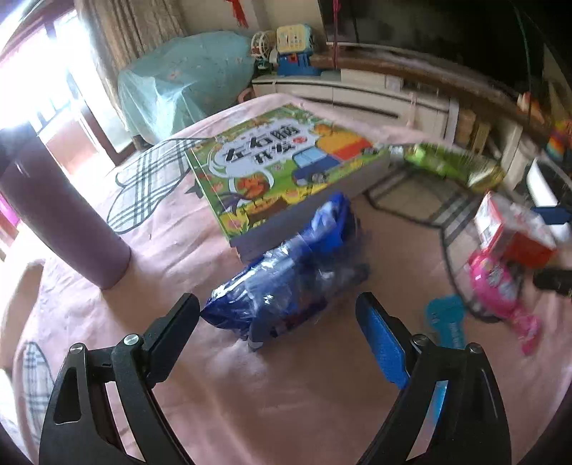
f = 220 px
**Question:** How wide is the blue plastic package seen at (285,288) where the fingers would close on it (millimeters)? Just the number.
**Answer:** 40

**Question:** Estimate the distance from the camera to the blue plastic package seen at (285,288). Answer in millimeters. Just the number.
**Answer:** 97

